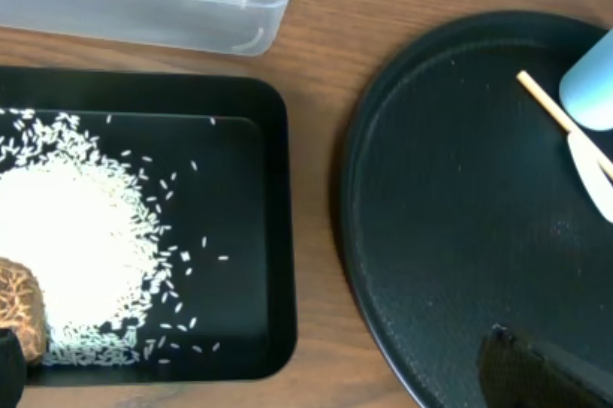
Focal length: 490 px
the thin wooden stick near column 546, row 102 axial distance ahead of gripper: 30.5 centimetres
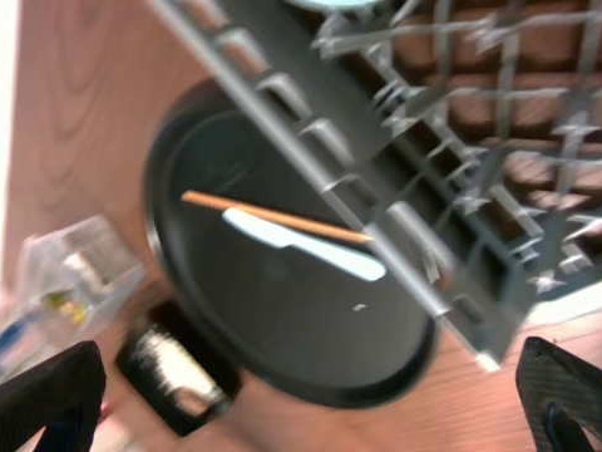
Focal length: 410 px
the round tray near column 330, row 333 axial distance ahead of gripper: 27.8 centimetres
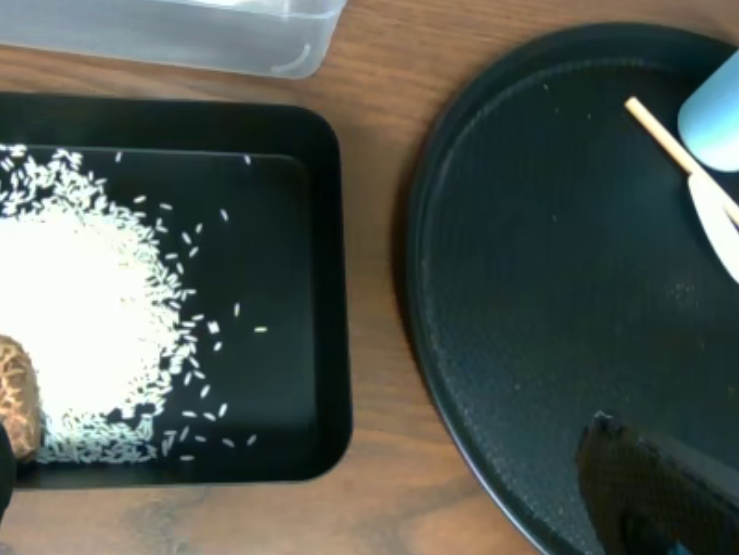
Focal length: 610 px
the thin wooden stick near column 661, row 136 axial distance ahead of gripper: 30.5 centimetres
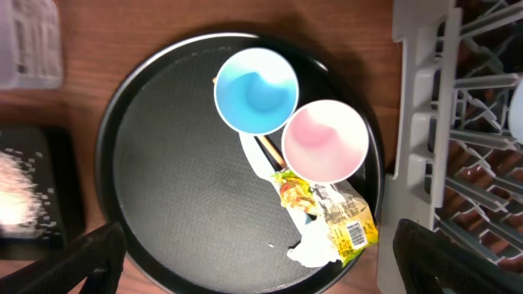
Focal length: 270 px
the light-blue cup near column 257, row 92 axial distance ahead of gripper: 23.8 centimetres
